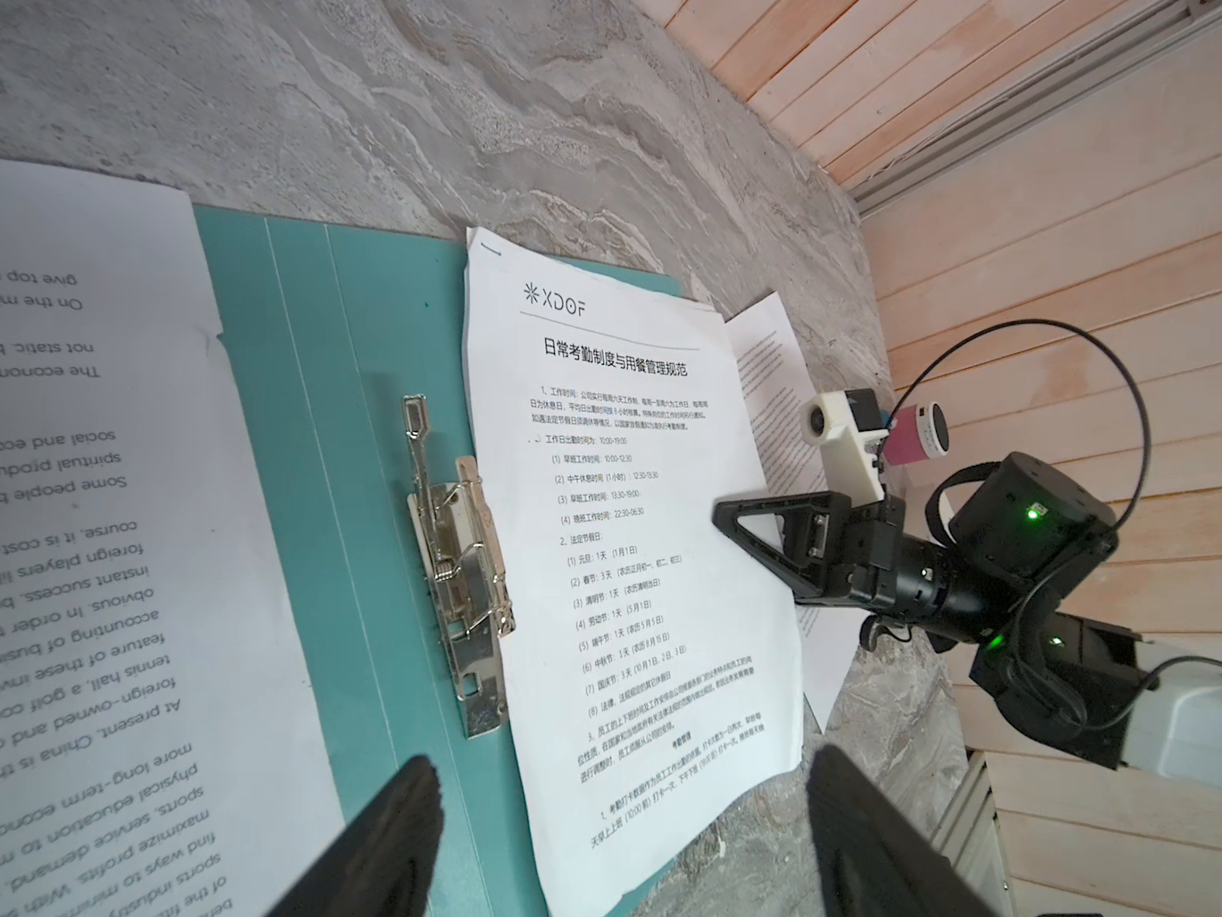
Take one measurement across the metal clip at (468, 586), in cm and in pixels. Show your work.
Real size ~ 13.3 cm
Edge pixels: (421, 395), (502, 723)
Size in the image = sqrt((502 - 421)**2 + (723 - 395)**2) = 338 px
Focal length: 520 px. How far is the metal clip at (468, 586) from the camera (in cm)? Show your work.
Distance = focal length * real size / size in the image = 520 * 13.3 / 338 = 20.5 cm
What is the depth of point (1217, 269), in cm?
53.9
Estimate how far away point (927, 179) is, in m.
0.708
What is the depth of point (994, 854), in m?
0.647
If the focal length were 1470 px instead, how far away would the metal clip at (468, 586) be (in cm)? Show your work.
Distance = focal length * real size / size in the image = 1470 * 13.3 / 338 = 57.8 cm
